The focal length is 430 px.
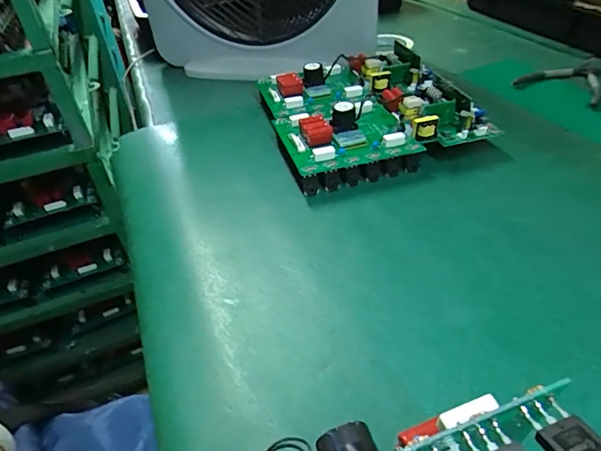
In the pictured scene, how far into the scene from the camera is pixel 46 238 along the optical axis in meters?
0.61

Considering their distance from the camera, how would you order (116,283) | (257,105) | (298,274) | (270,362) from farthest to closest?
(116,283) > (257,105) > (298,274) > (270,362)

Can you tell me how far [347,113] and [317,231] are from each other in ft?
0.46

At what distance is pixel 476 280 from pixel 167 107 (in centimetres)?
47.8

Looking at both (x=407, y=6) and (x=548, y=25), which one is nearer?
(x=548, y=25)

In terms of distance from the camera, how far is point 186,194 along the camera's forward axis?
489mm

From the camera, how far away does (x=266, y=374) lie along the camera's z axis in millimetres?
301

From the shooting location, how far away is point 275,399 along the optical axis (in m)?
0.29

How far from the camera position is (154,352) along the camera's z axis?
0.32 metres

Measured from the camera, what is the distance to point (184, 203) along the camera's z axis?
0.47 meters

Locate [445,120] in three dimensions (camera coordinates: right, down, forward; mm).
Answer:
(160, -116, 479)

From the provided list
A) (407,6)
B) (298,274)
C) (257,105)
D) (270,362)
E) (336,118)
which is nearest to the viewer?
(270,362)

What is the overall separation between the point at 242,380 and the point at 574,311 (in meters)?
0.25

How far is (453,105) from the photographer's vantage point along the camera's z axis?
481 millimetres

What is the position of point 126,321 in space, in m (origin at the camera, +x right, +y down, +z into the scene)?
(-0.315, 0.173, 0.784)

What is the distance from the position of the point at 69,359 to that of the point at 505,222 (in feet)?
2.46

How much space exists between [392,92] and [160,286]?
1.098 feet

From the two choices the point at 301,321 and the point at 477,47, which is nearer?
the point at 301,321

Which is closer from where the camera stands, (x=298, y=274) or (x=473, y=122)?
(x=298, y=274)

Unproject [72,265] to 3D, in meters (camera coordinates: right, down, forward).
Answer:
(-0.362, 0.063, 0.687)

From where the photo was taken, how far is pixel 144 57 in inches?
30.70

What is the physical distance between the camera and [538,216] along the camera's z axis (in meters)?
0.41

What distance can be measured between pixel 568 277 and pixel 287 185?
0.28 m
